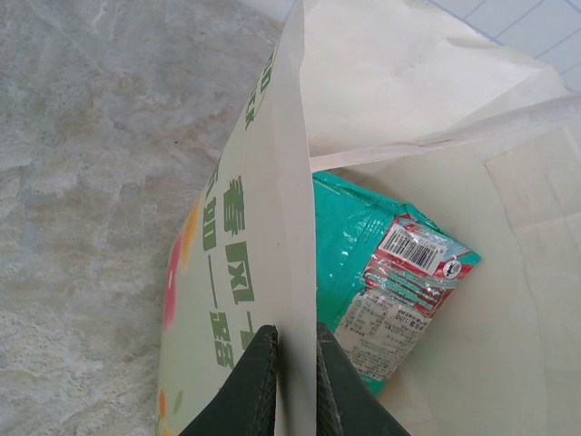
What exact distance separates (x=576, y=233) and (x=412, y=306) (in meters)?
0.088

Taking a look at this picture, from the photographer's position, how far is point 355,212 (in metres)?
0.213

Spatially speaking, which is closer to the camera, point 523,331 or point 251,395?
point 251,395

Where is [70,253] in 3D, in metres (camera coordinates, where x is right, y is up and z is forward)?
(-0.174, -0.027, 0.281)

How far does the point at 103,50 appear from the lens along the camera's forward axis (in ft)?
1.135

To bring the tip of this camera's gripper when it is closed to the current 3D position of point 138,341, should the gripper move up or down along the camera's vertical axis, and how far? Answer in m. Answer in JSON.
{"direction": "down", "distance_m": 0.065}

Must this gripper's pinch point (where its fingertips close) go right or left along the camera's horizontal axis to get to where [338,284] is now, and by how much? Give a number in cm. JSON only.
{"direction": "right", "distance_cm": 2.7}

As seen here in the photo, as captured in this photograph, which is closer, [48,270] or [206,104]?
[48,270]

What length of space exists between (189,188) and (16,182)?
0.136 m

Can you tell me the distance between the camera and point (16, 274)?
261mm

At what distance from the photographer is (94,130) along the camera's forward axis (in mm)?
319

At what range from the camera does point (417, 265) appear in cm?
20.4

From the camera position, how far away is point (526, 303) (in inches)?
7.03

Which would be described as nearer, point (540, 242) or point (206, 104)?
point (540, 242)

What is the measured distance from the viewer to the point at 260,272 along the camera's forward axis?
10.3 cm

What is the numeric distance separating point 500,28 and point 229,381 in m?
0.587

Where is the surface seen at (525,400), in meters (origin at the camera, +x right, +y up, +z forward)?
(0.112, -0.086, 0.167)

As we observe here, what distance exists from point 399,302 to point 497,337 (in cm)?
5.3

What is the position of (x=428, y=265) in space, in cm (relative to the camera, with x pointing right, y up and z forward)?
(8.0, -2.6, 20.4)

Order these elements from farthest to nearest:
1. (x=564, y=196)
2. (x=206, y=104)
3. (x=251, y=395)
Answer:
(x=206, y=104)
(x=564, y=196)
(x=251, y=395)

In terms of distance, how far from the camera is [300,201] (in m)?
0.086

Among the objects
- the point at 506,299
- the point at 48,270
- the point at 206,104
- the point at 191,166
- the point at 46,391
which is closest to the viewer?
the point at 506,299

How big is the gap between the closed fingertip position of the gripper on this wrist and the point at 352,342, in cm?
13.0

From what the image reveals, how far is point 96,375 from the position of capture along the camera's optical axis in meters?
0.264

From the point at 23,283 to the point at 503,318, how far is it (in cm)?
32.0

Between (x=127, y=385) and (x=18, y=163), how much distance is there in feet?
0.645

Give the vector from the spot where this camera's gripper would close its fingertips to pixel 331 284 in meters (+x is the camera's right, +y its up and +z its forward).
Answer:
(0.024, -0.005, 0.115)
